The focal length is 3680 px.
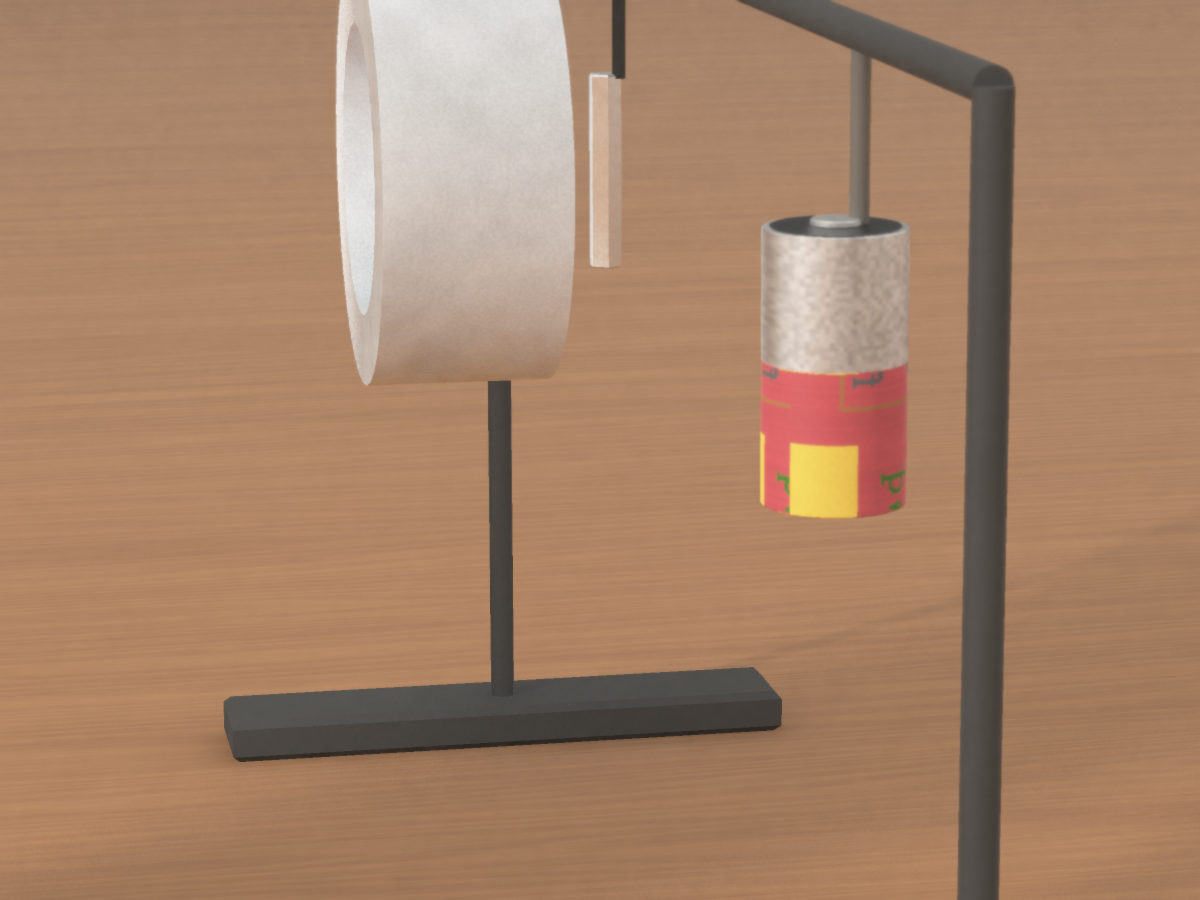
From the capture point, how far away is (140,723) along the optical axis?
108.7 cm

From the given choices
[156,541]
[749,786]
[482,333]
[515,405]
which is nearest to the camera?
[482,333]

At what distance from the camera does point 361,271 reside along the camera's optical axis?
38.97 inches

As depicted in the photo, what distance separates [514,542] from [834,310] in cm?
67.2

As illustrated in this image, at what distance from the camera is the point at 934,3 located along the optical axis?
319.5 centimetres

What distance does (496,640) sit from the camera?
1.067 m

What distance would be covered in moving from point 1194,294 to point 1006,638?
0.644m

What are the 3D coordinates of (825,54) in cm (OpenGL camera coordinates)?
(17.2, 30.2, -281.0)

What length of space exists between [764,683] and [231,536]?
294 millimetres

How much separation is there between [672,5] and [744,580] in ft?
6.512

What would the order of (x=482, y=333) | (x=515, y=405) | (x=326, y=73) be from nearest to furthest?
(x=482, y=333) < (x=515, y=405) < (x=326, y=73)

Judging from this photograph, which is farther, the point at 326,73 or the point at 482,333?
the point at 326,73

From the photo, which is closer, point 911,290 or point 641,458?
point 641,458

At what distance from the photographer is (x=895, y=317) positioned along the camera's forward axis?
0.641 m

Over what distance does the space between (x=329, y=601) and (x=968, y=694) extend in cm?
65.9

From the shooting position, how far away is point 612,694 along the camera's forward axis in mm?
1072

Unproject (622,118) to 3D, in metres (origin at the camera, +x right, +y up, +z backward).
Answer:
(0.015, 0.220, -2.443)

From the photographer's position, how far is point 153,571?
4.147ft

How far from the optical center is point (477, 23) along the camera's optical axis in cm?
92.0

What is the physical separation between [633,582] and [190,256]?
2.334 feet

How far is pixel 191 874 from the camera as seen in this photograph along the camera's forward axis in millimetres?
954

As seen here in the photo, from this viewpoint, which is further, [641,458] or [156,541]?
[641,458]

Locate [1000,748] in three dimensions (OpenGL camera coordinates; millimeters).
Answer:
(64, -47, -584)
